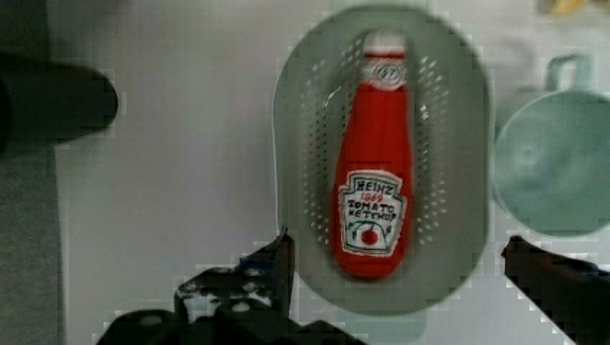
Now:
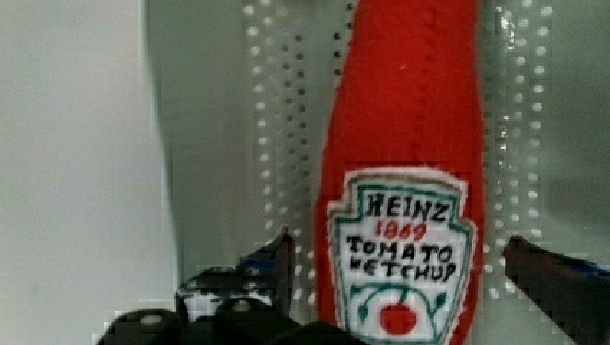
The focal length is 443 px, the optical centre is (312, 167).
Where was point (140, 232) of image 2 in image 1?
[218, 175]
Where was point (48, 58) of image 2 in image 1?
[175, 90]
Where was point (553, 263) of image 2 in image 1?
on the gripper
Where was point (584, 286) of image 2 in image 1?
on the gripper
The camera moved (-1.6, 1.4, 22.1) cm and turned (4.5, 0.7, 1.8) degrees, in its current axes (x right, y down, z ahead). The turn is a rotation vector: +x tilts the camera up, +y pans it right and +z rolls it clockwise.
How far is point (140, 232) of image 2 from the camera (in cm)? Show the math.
In image 1: (218, 175)
Lens distortion: small
With the camera's turn undone = (218, 175) rotated by (-4.5, -0.7, -1.8) degrees = (213, 213)
Parallax in x = 213 − 140 = 73 px
Pixels from centre = 213 − 312 = -99 px
Depth = (focal length × move right − pixels from centre × move ahead) / parallax = (443 × (-1.6) − (-99) × 22.1) / 73 = (-708.8 − (-2187.9)) / 73 = 1479.1 / 73 = 20.3 cm
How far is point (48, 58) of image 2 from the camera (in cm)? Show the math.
In image 1: (175, 90)
Lens distortion: small
With the camera's turn undone = (175, 90) rotated by (-4.5, -0.7, -1.8) degrees = (169, 130)
Parallax in x = 169 − 48 = 121 px
Pixels from centre = 169 − 312 = -143 px
Depth = (focal length × move right − pixels from centre × move ahead) / parallax = (443 × (-1.6) − (-143) × 22.1) / 121 = (-708.8 − (-3160.3)) / 121 = 2451.5 / 121 = 20.3 cm
